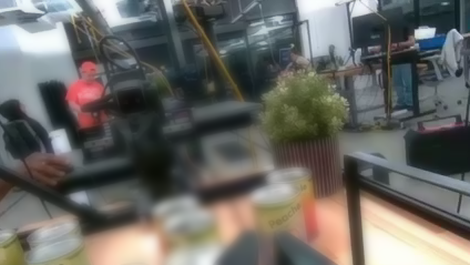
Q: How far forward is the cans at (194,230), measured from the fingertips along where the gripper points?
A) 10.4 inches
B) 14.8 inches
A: A
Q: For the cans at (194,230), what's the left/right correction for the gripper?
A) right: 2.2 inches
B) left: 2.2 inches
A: B
